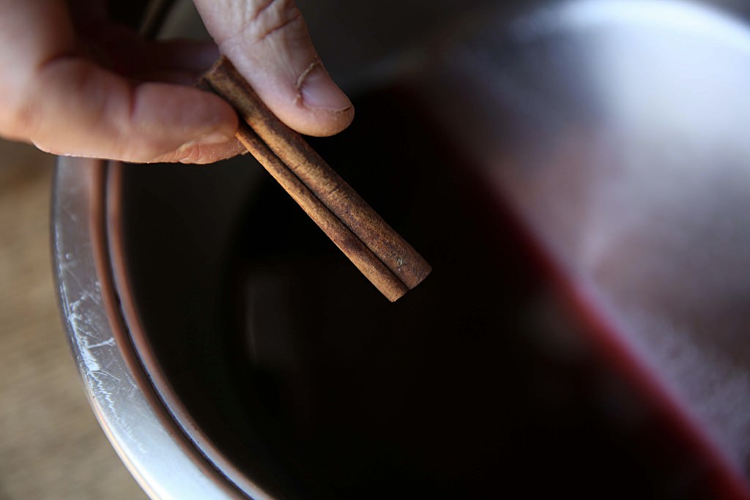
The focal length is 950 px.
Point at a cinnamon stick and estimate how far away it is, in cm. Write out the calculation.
Position in the image: (319, 189)
Endpoints: (209, 70), (411, 286)
Size in pixels = sqrt((411 - 209)^2 + (286 - 70)^2) = 296 px
True size: about 7.6 cm
Distance = focal length * true size / size in pixels = 950 * 7.6 / 296 = 24.4 cm
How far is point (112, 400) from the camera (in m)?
0.252
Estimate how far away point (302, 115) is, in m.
0.238
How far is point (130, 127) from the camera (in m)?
0.231
